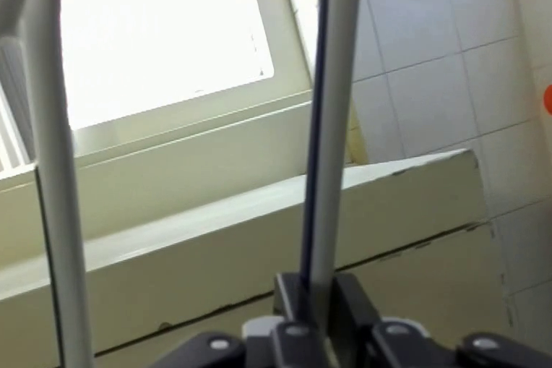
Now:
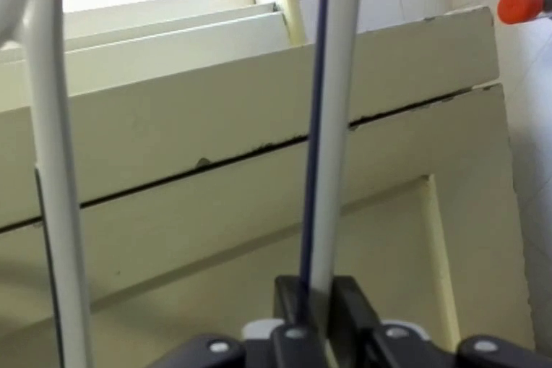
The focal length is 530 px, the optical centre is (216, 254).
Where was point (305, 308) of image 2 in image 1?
on the gripper
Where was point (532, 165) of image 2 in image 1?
out of view
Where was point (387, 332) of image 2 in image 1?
on the gripper
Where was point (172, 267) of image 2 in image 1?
out of view
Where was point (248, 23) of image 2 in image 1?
[294, 114]
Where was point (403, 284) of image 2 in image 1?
out of view
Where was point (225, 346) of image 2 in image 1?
on the gripper
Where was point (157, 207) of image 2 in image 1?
[126, 363]
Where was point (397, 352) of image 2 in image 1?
on the gripper
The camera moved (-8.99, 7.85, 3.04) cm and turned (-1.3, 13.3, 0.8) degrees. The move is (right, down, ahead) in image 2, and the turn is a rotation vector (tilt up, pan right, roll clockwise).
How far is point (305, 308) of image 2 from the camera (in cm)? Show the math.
Same point in image 1: it moves with the camera, so can't triangulate
Depth by eye ≈ 14.4 cm
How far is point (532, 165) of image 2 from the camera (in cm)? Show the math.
Same point in image 1: out of view, so can't triangulate
Depth by eye ≈ 69.8 cm
